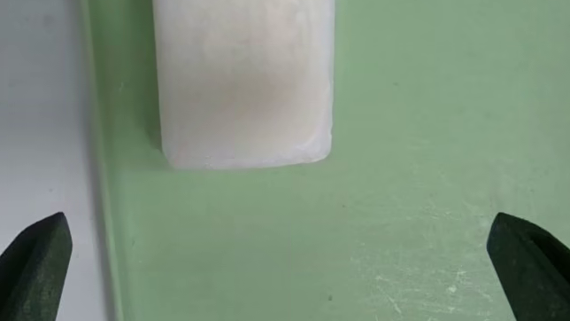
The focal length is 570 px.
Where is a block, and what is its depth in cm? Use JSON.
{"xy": [244, 46], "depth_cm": 18.7}
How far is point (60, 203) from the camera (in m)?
0.23
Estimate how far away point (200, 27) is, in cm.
18.4
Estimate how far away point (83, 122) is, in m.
0.22
